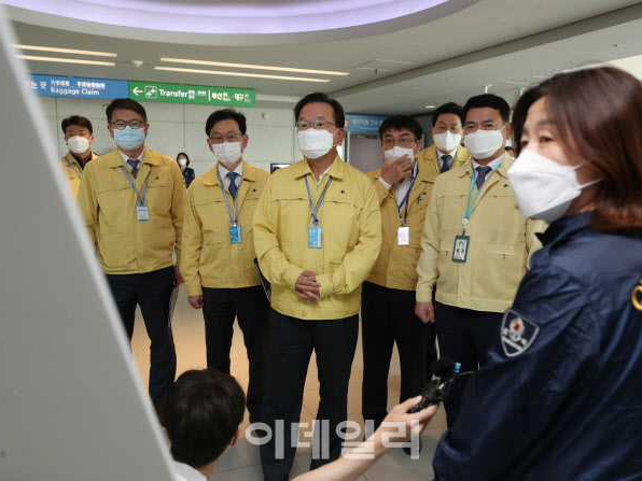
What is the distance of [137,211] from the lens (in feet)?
8.98

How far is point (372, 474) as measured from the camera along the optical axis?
7.56 feet

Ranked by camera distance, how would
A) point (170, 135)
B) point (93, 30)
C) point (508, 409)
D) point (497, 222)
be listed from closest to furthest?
1. point (508, 409)
2. point (497, 222)
3. point (93, 30)
4. point (170, 135)

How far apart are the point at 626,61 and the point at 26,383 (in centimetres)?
942

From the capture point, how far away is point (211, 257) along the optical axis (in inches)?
105

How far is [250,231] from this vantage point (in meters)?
2.65

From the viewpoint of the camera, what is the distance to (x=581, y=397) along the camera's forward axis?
2.40 ft

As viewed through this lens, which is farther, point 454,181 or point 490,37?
point 490,37

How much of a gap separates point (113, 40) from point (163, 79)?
2324mm

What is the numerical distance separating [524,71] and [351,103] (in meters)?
4.34

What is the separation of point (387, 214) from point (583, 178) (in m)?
1.82

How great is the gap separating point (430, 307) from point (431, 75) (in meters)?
5.99

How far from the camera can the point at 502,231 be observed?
1.98 metres

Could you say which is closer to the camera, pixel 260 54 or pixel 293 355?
pixel 293 355

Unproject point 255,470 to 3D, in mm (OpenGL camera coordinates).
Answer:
(-319, -1130, -2336)

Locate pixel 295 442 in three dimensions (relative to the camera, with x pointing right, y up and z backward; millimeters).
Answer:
(-117, -940, -2208)

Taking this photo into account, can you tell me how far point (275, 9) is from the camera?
576cm

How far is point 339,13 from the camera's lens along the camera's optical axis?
571cm

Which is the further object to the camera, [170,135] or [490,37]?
[170,135]

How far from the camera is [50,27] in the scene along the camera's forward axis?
17.3 feet

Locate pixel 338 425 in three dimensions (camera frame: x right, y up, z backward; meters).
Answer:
(0.09, -0.88, -2.25)

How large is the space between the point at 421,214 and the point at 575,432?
6.22 ft

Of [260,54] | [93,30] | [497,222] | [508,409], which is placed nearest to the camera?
[508,409]
